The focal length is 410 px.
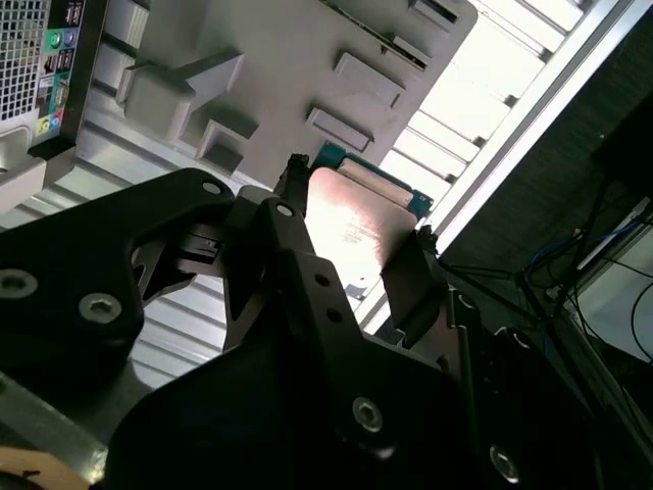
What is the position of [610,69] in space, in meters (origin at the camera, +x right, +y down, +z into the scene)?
(0.759, -0.460, 1.062)

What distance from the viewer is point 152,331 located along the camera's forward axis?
0.488 m

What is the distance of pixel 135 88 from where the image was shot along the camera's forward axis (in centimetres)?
20.1

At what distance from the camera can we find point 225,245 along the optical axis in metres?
0.105

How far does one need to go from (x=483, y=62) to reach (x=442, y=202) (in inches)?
4.85

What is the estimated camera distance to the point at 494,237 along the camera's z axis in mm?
1331

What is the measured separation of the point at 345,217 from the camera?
0.144m

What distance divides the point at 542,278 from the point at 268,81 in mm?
1260

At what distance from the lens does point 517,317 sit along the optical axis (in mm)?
1189

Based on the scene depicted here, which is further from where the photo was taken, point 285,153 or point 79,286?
point 285,153

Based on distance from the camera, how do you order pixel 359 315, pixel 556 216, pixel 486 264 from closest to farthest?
pixel 359 315
pixel 556 216
pixel 486 264

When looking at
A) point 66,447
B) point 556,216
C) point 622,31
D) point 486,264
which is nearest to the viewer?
point 66,447

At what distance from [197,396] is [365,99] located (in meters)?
0.308

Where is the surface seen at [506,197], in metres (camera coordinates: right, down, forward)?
(0.569, -0.143, 1.262)

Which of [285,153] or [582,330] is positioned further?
[582,330]

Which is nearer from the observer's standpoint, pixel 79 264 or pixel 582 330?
pixel 79 264

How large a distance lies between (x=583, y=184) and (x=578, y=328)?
17.19 inches

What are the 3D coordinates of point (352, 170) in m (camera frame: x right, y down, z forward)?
(0.009, -0.024, 0.137)

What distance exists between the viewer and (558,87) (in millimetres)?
323

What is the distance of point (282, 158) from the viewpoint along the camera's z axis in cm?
36.1

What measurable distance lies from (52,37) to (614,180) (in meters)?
1.403

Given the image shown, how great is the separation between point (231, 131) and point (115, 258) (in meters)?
0.257

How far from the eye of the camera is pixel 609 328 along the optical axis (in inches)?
52.52
